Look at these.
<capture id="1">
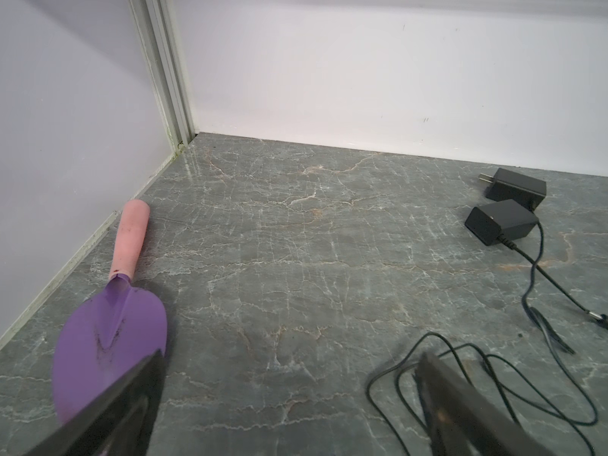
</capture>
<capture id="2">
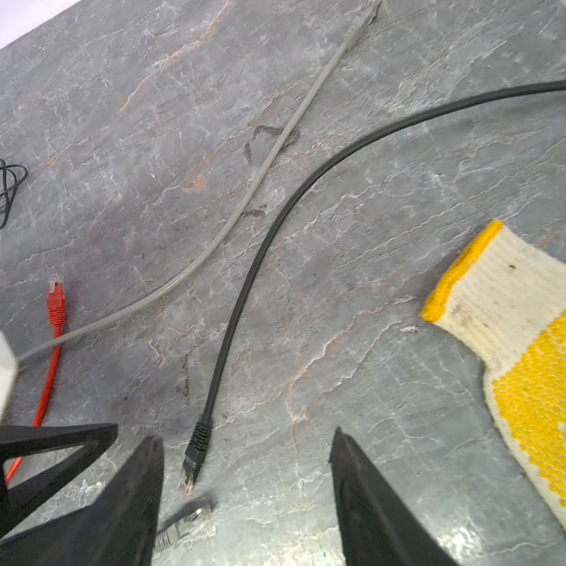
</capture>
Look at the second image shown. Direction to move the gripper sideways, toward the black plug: left.
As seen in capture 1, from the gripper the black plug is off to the right.
